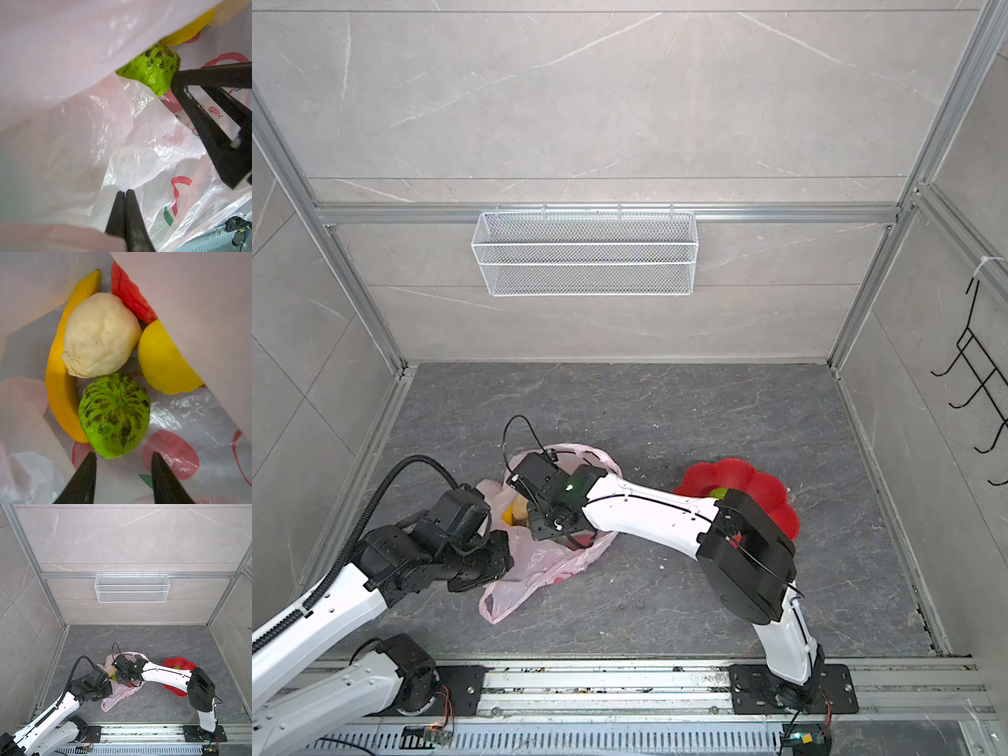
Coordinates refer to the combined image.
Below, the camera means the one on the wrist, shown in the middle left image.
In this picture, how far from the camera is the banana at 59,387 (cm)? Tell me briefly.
The banana at 59,387 sits 16 cm from the camera.

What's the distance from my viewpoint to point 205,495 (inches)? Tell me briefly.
Point 205,495 sits 6 in from the camera.

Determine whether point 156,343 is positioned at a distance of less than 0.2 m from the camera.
yes

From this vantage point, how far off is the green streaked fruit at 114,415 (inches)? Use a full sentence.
The z-distance from the camera to the green streaked fruit at 114,415 is 4 in.

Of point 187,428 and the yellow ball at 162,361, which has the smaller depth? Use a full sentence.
Between the yellow ball at 162,361 and point 187,428, the nearer to the camera turns out to be the yellow ball at 162,361.

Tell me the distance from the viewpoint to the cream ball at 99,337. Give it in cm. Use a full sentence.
The cream ball at 99,337 appears at a camera distance of 11 cm.

